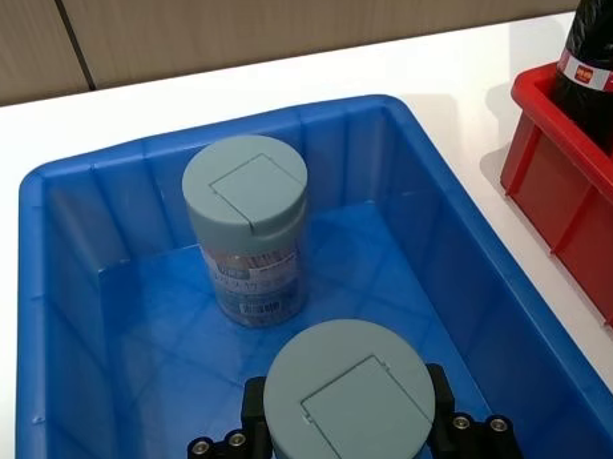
Which is further off, the blue box @ (83, 307) or pixel (116, 270)? If it isn't there, say "can't see it".
=> pixel (116, 270)
Is pixel (137, 8) at less than 0.15 m from the camera? Answer yes or no.
=> no
Who is nearer to the camera, pixel (241, 127) or pixel (229, 35)?
=> pixel (241, 127)
